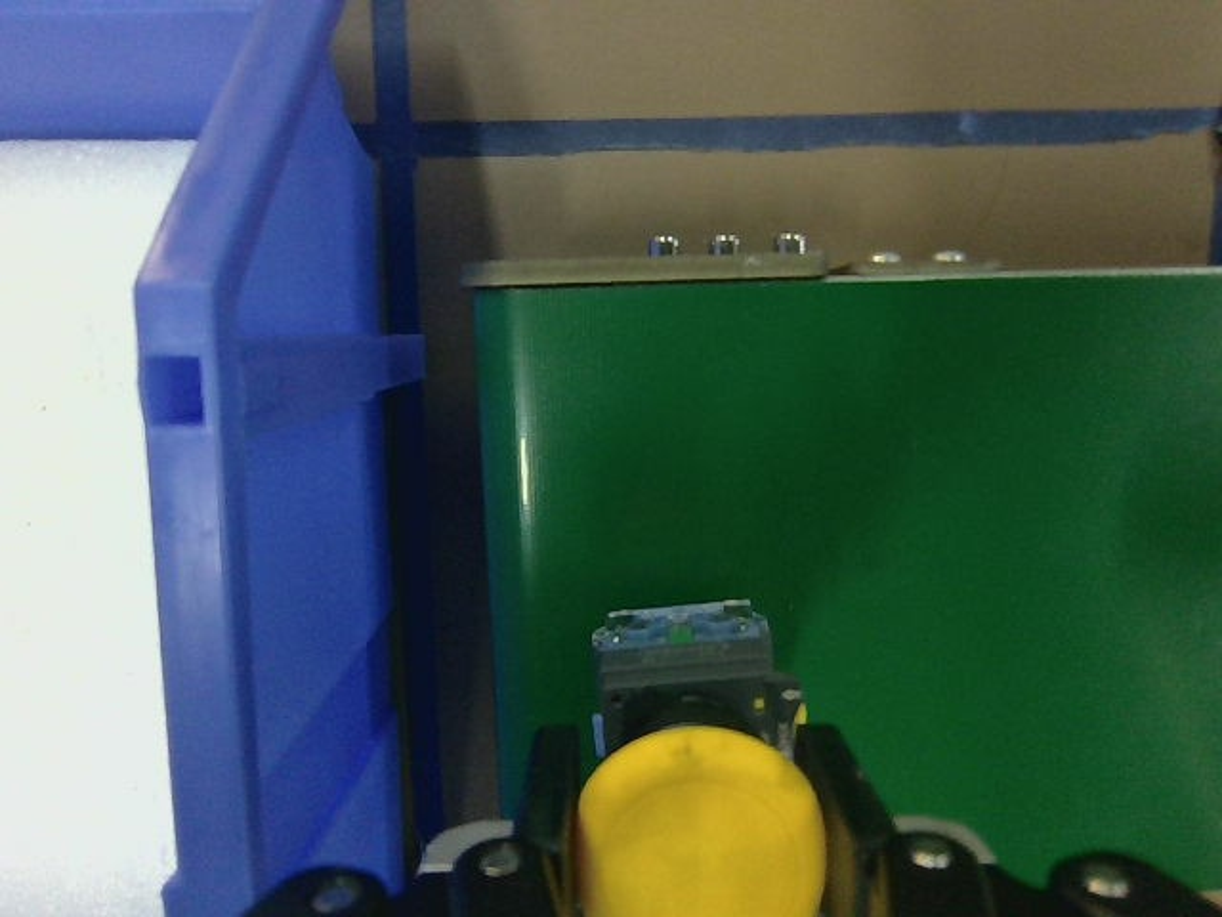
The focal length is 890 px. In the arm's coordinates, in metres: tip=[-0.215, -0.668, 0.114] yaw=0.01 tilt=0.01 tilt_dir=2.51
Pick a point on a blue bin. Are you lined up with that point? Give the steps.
Blue bin: at (270, 358)
Where the gripper would land: (685, 779)
Error right in the picture ≈ -0.070 m
Error up in the picture ≈ 0.078 m
Picture right, in the arm's axes = (cos(yaw), sin(yaw)) = (cos(0.01), sin(0.01)) = (1.000, 0.010)
Picture up, in the arm's axes = (-sin(yaw), cos(yaw)) = (-0.010, 1.000)
Move = error right × picture right + error up × picture up = -0.070 × (1.000, 0.010) + 0.078 × (-0.010, 1.000) = (-0.071, 0.077) m
Target = tip + move = (-0.215, -0.668) + (-0.071, 0.077) = (-0.286, -0.591) m
Distance to move = √((-0.071)² + 0.077²) = 0.105 m
Lined up (within 0.02 m)? 0.105 ≥ 0.02, so no
